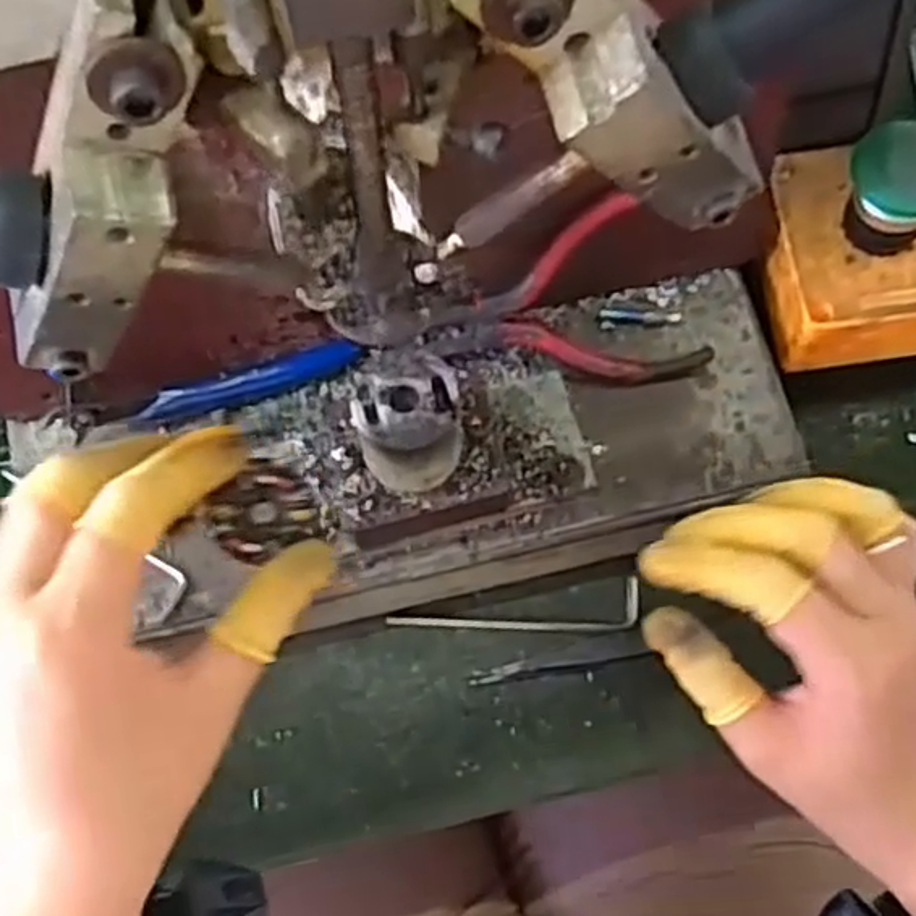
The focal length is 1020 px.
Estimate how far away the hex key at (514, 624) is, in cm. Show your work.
Opposite edges: (387, 625), (639, 582)
Actual span ~ 10.6 cm
Span in pixels = sqrt((639 - 387)**2 + (625 - 582)**2) = 256 px
Distance = focal length * actual span / span in pixels = 1020 * 10.6 / 256 = 42.2 cm
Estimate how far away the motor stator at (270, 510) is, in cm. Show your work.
Opposite edges: (223, 552), (303, 475)
Actual span ~ 3.3 cm
Span in pixels = sqrt((303 - 223)**2 + (552 - 475)**2) = 111 px
Distance = focal length * actual span / span in pixels = 1020 * 3.3 / 111 = 30.3 cm
